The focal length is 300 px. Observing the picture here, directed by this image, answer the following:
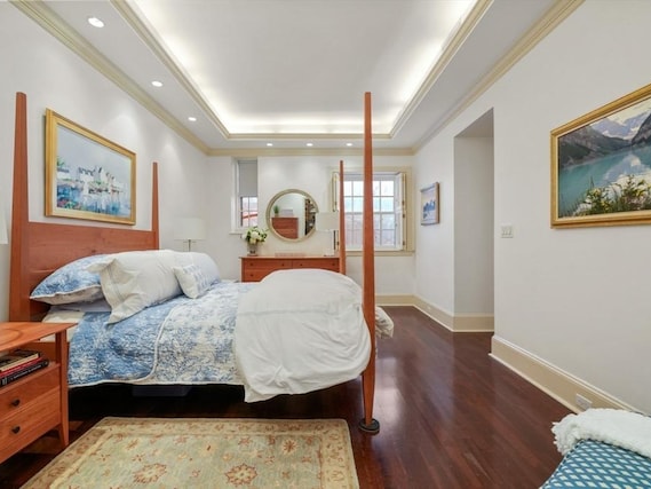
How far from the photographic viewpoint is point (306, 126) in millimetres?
4537

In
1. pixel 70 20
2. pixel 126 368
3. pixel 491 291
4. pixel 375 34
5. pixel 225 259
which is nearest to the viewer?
pixel 126 368

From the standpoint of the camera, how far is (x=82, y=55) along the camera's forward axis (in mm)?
2222

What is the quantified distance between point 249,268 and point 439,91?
3.27 m

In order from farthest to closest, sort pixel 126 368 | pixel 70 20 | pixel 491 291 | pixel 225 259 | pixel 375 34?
pixel 225 259, pixel 491 291, pixel 375 34, pixel 70 20, pixel 126 368

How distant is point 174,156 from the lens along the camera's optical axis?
148 inches

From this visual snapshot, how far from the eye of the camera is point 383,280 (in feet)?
16.6

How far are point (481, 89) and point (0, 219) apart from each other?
3747 millimetres

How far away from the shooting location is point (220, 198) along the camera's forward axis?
4851 mm

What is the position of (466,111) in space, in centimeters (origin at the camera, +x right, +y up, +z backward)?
(154, 146, -339)

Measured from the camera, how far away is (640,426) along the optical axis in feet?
3.39

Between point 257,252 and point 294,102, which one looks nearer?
point 294,102

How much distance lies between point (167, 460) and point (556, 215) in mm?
2789

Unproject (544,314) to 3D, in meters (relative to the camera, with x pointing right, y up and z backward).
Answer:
(1.61, -0.52, -2.31)

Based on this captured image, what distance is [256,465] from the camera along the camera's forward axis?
1461 millimetres

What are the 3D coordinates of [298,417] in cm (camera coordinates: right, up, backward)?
(-18, -109, -189)

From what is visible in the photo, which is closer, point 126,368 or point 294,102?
point 126,368

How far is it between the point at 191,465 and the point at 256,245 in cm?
363

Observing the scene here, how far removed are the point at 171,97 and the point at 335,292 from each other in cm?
279

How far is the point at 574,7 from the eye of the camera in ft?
6.46

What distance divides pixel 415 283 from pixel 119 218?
165 inches

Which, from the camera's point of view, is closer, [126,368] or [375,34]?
[126,368]

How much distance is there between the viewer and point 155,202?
3.14 metres
